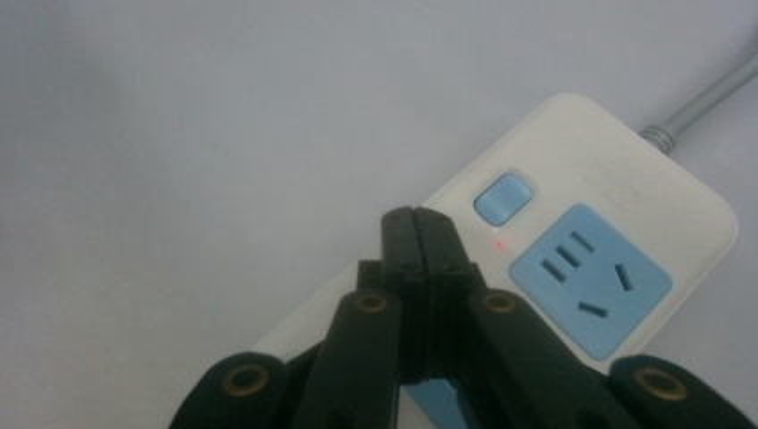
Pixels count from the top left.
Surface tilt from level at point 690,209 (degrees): 2
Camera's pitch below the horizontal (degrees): 70
